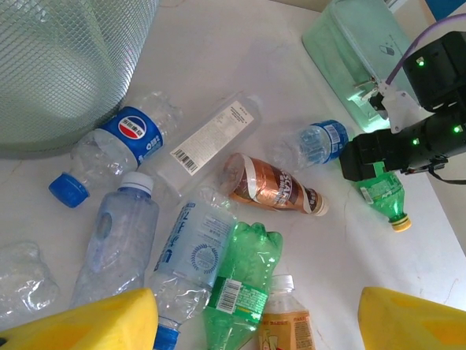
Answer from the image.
[request] how much to nudge the hand left or right for the white barcode label at (226, 305)
No need to be exact.
[reply] 3cm to the left
[request] Give the along-axis distance from the fingertip plane to the white barcode label at (226, 305). No need to be exact.
[reply] 15cm
[request] Where does the cap at (65, 188) sit, left or right, with respect to the gripper?
[reply] left
